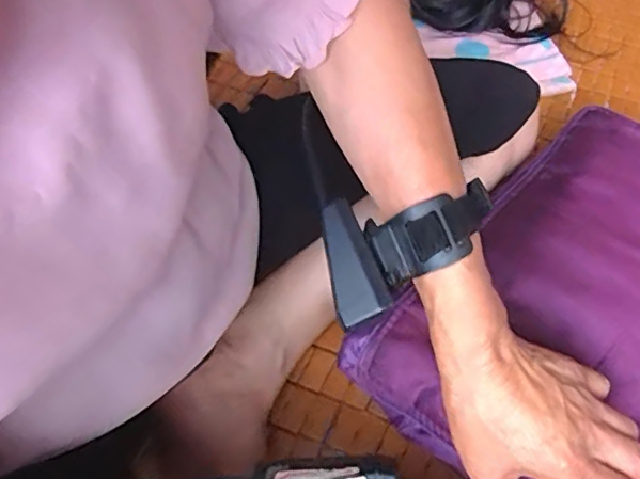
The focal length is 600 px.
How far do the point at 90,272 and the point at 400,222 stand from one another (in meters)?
0.15

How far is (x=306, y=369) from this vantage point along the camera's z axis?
522 millimetres

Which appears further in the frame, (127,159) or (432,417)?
(432,417)

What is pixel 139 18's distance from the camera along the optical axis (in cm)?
23.6

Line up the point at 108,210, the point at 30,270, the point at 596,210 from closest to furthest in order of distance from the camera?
1. the point at 30,270
2. the point at 108,210
3. the point at 596,210

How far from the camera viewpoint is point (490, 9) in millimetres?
679

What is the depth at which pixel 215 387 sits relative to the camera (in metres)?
0.47

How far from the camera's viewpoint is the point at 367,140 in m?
0.32

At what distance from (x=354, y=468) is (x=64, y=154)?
19.2 centimetres

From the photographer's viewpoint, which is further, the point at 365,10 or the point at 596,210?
the point at 596,210

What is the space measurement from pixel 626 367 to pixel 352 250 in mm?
214

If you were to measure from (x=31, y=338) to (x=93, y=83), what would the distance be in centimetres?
9.3

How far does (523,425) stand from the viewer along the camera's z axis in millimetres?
308

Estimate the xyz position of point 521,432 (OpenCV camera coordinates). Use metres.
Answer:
(0.106, 0.100, 0.308)

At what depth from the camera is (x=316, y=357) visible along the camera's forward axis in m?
0.53

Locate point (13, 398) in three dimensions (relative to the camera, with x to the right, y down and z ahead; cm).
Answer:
(-10.5, 5.4, 24.2)

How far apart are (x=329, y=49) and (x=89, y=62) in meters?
0.12

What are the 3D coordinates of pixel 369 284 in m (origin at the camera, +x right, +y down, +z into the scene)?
(0.028, 0.024, 0.329)

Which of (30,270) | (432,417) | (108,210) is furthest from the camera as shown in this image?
(432,417)

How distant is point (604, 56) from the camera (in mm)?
707

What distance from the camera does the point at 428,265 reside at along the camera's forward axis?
31.1 cm

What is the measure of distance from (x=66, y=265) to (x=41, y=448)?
0.418ft

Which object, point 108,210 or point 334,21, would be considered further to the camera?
point 334,21
